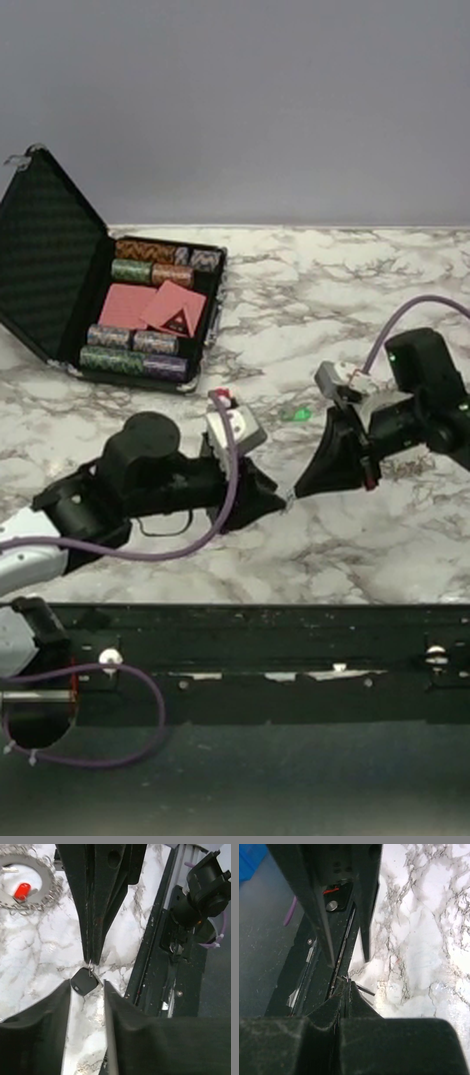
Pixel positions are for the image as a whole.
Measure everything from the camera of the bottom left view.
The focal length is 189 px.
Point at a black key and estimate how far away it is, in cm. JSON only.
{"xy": [84, 981], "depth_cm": 16.4}
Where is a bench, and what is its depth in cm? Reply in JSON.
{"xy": [36, 954], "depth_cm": 32.7}
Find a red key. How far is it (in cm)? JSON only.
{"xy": [21, 890], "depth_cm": 35.9}
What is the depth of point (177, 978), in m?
0.381
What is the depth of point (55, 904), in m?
0.374
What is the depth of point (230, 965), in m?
0.433
